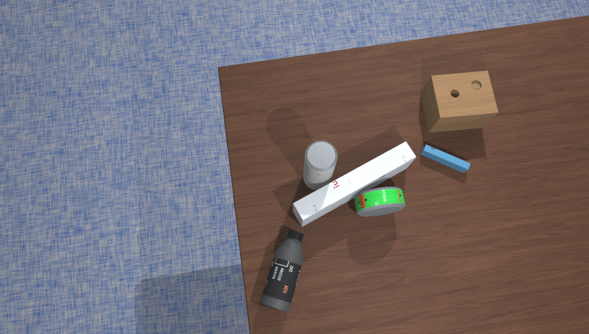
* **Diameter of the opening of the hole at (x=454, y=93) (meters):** 0.016
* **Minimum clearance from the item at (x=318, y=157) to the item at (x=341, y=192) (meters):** 0.009
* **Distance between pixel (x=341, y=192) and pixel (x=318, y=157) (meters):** 0.085
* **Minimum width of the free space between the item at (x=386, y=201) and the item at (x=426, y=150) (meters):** 0.100
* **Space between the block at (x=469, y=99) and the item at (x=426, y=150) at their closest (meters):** 0.035
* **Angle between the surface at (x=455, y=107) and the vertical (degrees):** 90
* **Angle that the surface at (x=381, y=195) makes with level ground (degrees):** 5
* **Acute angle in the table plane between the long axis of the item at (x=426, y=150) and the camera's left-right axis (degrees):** 25
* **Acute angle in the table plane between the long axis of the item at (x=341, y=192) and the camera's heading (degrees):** 61
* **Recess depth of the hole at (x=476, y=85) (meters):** 0.005
